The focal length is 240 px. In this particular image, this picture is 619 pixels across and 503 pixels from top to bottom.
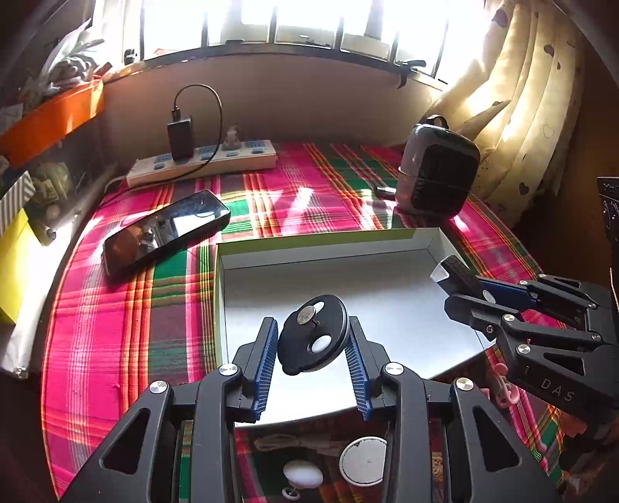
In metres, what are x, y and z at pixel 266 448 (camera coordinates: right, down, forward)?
(-0.029, 0.124, 0.123)

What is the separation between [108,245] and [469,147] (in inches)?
18.60

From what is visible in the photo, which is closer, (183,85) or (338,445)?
(338,445)

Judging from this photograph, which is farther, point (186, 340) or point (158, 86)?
point (158, 86)

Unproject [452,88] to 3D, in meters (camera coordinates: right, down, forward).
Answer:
(0.341, -0.417, 0.378)

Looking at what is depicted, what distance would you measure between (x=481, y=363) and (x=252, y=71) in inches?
23.26

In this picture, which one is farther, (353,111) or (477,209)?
(353,111)

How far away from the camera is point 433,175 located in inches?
10.55

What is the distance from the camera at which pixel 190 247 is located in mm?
234

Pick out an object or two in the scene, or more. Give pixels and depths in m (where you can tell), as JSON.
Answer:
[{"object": "empty white tray", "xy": [387, 298], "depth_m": 0.218}, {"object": "round black disc", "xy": [314, 334], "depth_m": 0.105}, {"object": "phone", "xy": [166, 231], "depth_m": 0.231}, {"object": "white knob", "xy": [303, 475]}, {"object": "white cap", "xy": [363, 460], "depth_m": 0.101}, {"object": "black flashlight", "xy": [458, 272], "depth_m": 0.134}]

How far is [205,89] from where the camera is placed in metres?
0.353

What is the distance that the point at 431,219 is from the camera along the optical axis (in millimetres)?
322

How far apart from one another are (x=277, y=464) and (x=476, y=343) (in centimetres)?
21.3

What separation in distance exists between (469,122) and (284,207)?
0.512 m

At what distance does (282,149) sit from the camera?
1.408 feet

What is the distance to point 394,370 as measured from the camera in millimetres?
76

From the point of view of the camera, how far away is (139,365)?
0.145m

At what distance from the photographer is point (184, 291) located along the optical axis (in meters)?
0.198
